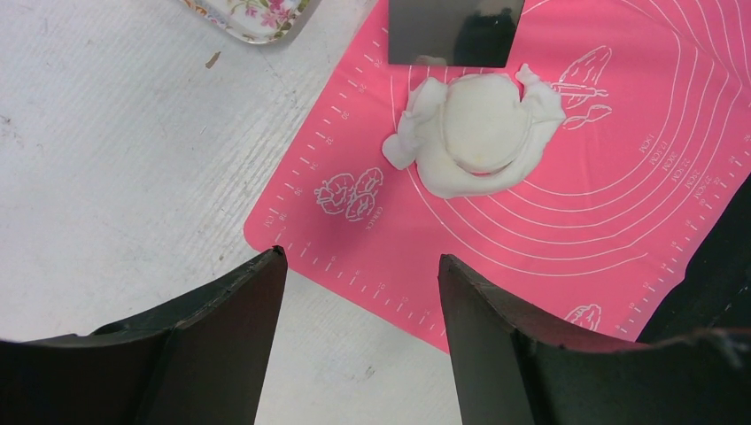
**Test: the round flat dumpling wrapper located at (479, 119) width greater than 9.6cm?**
No

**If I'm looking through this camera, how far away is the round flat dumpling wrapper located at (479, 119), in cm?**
24.7cm, roughly.

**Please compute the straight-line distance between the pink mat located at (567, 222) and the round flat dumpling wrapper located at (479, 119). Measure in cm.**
Roughly 10.2cm in a straight line.

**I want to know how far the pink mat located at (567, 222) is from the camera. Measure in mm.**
Its depth is about 276mm.

